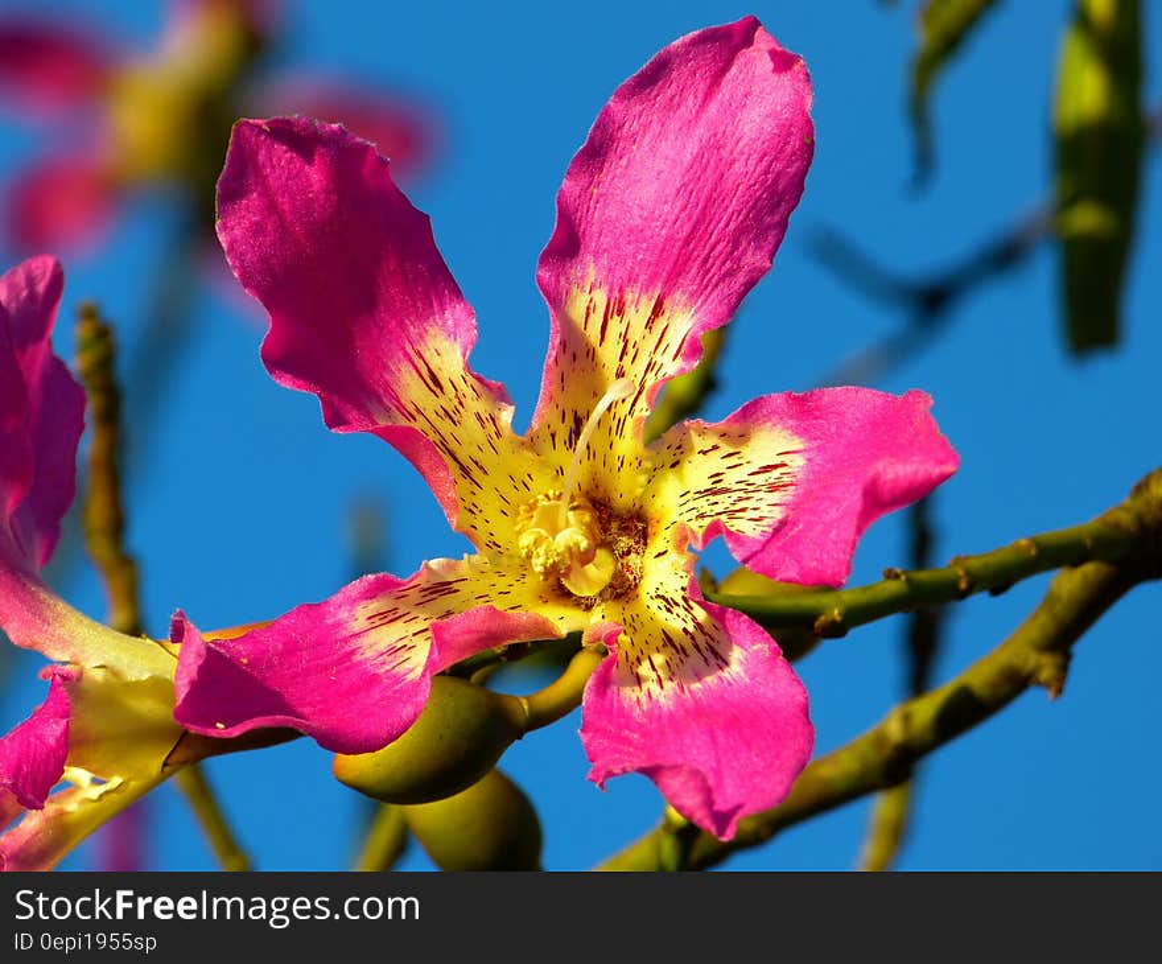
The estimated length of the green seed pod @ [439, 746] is 2.8 centimeters.
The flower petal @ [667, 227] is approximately 3.4 centimeters in width.
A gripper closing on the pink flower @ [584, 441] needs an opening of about 10.9 centimeters.
